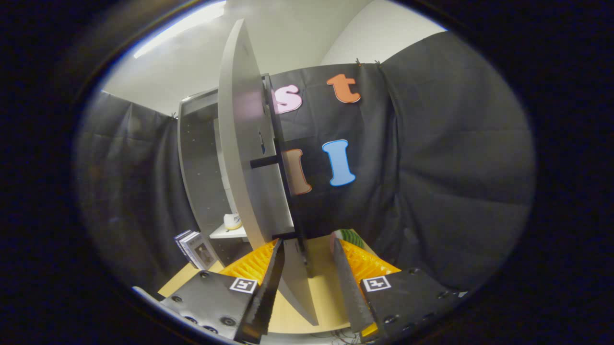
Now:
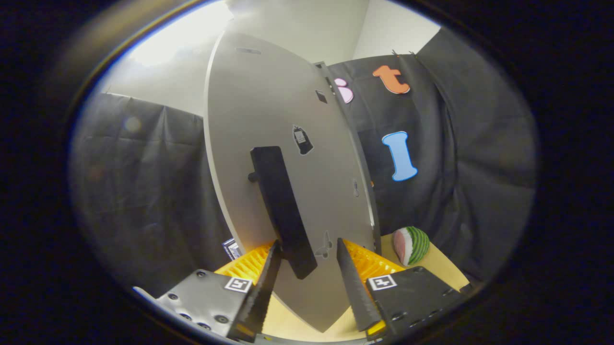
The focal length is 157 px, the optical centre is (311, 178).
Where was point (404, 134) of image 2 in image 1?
[344, 142]
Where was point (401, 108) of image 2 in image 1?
[346, 117]
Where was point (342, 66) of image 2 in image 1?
[299, 73]
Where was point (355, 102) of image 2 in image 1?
[302, 110]
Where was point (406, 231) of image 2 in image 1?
[340, 233]
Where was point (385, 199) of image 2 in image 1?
[323, 202]
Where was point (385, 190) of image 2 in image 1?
[323, 194]
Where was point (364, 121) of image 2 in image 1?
[308, 128]
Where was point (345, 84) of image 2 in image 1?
[297, 91]
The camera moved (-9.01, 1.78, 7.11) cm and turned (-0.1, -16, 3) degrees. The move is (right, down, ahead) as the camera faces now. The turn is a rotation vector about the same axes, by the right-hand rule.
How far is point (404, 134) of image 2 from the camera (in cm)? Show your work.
In image 1: (344, 142)
Lens distortion: too large to triangulate
Depth ≈ 71.4 cm
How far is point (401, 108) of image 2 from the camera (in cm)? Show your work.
In image 1: (346, 117)
Lens distortion: too large to triangulate
Depth ≈ 68.2 cm
